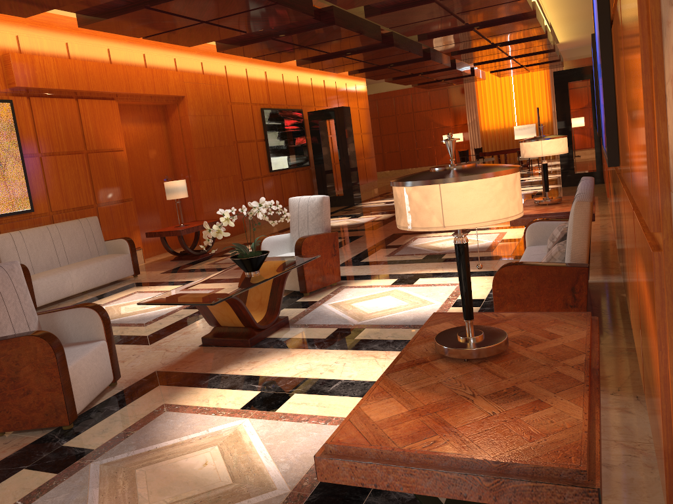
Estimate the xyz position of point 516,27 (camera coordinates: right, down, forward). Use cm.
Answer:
(341, -382, 1105)

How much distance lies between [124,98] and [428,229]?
855 centimetres

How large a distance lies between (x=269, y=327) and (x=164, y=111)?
7.15 metres

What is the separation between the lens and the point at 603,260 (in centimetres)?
576

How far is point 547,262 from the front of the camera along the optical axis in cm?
353

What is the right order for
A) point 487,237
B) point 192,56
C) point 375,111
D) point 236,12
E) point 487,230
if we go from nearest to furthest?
point 236,12
point 487,237
point 487,230
point 192,56
point 375,111

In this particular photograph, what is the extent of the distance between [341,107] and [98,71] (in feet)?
22.7

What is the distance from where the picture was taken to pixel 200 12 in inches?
279

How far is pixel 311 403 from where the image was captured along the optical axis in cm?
333

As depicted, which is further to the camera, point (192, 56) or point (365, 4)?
point (192, 56)

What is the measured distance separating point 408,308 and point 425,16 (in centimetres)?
570

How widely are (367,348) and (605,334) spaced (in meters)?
1.58

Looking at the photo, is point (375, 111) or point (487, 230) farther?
point (375, 111)

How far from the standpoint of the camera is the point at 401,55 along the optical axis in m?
12.7

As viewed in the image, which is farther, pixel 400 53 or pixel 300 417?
pixel 400 53

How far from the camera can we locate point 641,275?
6.59ft

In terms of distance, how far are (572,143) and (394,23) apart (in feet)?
18.1

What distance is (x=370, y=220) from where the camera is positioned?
11.4m

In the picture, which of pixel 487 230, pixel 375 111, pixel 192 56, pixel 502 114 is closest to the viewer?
pixel 487 230

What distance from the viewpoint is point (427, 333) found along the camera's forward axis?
7.98 feet

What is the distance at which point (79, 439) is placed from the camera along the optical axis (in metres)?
3.25

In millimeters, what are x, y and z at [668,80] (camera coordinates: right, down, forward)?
(757, -338, 1326)

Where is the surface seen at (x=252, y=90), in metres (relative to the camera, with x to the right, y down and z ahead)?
(-1.86, -3.04, 12.84)
